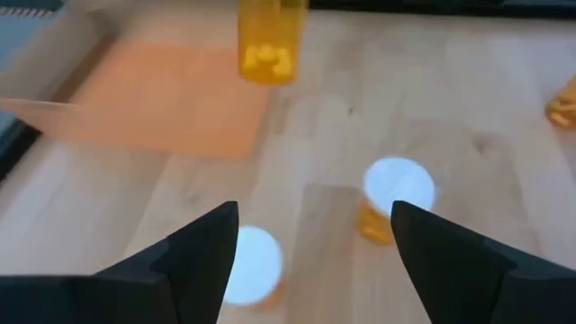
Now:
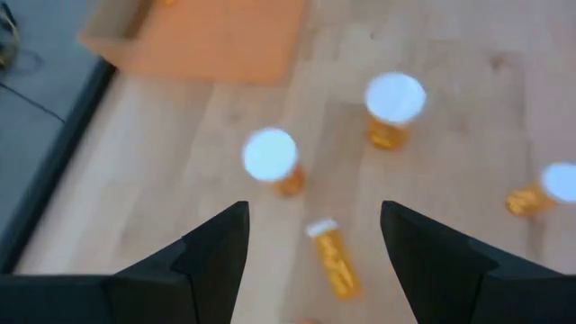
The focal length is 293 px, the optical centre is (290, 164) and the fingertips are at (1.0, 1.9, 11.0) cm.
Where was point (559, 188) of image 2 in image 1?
out of view
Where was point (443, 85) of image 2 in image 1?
[431, 167]
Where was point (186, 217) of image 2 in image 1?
out of view
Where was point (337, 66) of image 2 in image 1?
[314, 144]
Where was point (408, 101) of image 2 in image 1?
[411, 185]
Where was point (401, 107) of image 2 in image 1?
[403, 191]
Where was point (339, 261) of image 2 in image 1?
out of view
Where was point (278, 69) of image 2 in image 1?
[246, 144]
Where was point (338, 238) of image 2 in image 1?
out of view
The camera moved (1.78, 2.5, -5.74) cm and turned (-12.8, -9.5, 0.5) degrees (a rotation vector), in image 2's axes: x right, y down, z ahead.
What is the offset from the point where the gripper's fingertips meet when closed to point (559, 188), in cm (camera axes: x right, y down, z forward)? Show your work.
Same point in image 1: out of view, so can't triangulate
Estimated depth: about 18.8 cm
Right of the camera: about 17.5 cm
Down from the camera: about 1.6 cm
From the fingertips = (right, down, depth) - fingertips = (17.5, 1.6, 18.8) - (1.0, 1.9, 11.0) = (16.5, -0.3, 7.8) cm
Between the fingers? no
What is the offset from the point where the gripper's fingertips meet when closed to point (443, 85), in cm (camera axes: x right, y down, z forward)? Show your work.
Same point in image 1: (431, 167)
Lens distortion: small
With the camera's turn undone = (431, 167) rotated by (12.8, 9.5, -0.5) degrees = (501, 96)
Shift in x = 501 - 443 = 58 px
Pixels from centre = 501 - 290 = 211 px
Depth = (focal length * move right - pixels from centre * move ahead) / shift = (293 * 1.78 - 211 * (-5.74)) / 58 = (521.54 - (-1211.14)) / 58 = 1732.68 / 58 = 29.9 cm
Right of the camera: about 15.8 cm
Down from the camera: about -8.2 cm
From the fingertips = (right, down, depth) - fingertips = (15.8, -8.2, 29.9) - (1.0, 1.9, 11.0) = (14.8, -10.1, 18.9) cm
Between the fingers? no
